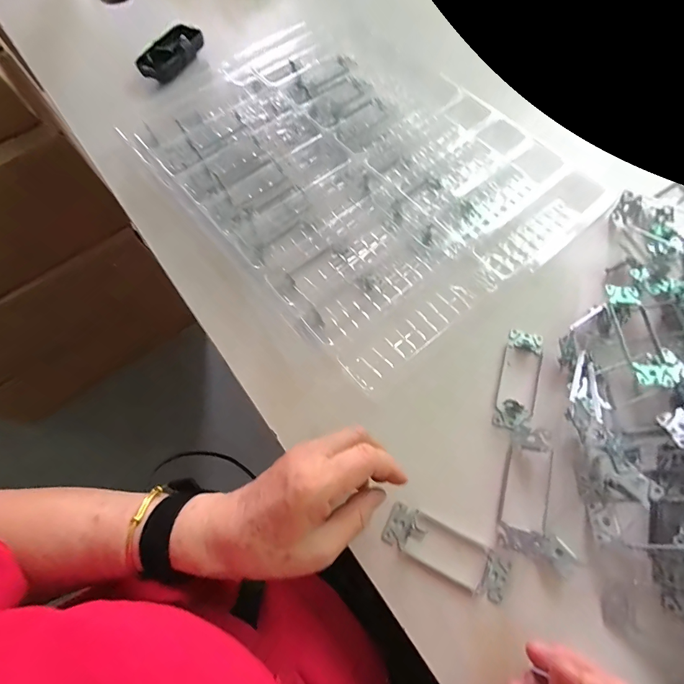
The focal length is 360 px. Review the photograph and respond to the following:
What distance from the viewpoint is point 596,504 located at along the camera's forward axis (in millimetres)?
294

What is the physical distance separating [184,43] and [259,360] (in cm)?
50.1

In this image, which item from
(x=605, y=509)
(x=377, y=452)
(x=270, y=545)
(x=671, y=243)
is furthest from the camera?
(x=671, y=243)

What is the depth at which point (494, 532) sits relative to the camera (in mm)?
293

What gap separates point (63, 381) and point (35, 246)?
44.6cm

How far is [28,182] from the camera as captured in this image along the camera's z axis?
721 mm

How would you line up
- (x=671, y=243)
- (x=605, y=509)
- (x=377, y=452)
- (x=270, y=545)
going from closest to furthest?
(x=270, y=545) < (x=377, y=452) < (x=605, y=509) < (x=671, y=243)

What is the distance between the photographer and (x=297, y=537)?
0.229 m

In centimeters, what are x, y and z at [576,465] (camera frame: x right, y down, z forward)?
(21.6, 11.4, 31.3)

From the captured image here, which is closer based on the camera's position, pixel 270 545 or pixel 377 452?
pixel 270 545

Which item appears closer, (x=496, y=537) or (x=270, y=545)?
(x=270, y=545)

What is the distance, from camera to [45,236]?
2.804ft

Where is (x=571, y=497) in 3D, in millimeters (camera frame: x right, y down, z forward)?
(205, 138, 302)

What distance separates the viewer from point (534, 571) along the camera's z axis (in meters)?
0.279

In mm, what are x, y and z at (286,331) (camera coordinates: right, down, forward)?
(-58, -11, 387)

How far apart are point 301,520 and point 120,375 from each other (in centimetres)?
122.4

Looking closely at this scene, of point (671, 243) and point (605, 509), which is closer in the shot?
point (605, 509)

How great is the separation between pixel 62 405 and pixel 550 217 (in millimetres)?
1393

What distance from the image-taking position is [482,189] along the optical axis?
0.396 m

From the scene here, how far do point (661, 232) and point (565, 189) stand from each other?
13.0 centimetres

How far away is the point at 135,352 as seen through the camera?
1215mm

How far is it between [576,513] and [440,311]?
21.4cm

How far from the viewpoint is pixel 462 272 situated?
0.357m
